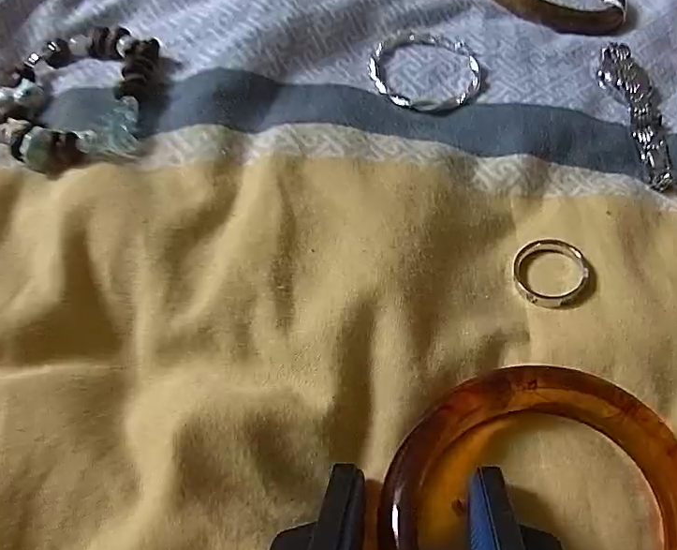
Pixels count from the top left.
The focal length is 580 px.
How far off is the watch located at [639, 111] from whoever took this picture?
1) 7.5 inches
2) 15.3 inches
1
How far off is point [246, 223] from whoever took this picture?
1) 5.7 inches
2) 11.2 inches
1
How far off is point [596, 272] from whoever took this picture?
1) 14.9 inches
2) 9.3 inches
3) 5.8 inches
3
How far off is point [594, 85] from whoever took this picture?
1) 7.7 inches
2) 13.7 inches
1
How far off is point [177, 45] from whoever took this picture?
1) 7.3 inches
2) 13.9 inches
1
How far off is point [574, 375] from whoever took this picture?
1) 9.6 inches
2) 2.4 inches
3) 4.8 inches
3
